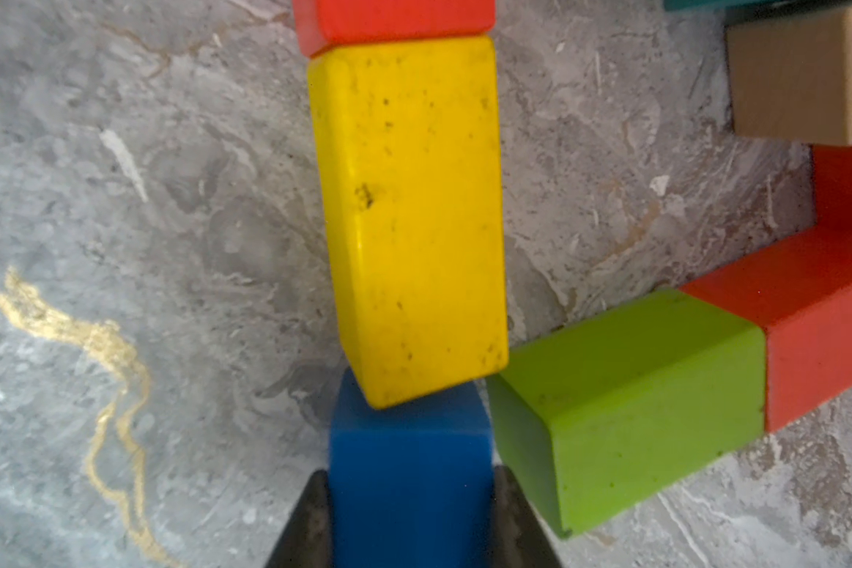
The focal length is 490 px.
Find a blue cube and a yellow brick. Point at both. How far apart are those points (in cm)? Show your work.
Blue cube: pixel (410, 454), depth ~ 8.7 cm
Yellow brick: pixel (401, 100), depth ~ 7.9 cm
Gap across the image ~ 5.7 cm
Depth gap = 8.7 - 7.9 = 0.8 cm
Total distance = sqrt(gap across the image**2 + depth gap**2) = sqrt(5.7**2 + 0.8**2) = 5.8 cm
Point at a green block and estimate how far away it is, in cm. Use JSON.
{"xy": [630, 396], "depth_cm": 11.0}
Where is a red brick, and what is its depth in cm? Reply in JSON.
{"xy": [831, 289], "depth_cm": 12.8}
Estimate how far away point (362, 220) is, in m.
0.08
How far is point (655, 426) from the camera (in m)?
0.11
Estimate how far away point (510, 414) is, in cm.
11.9
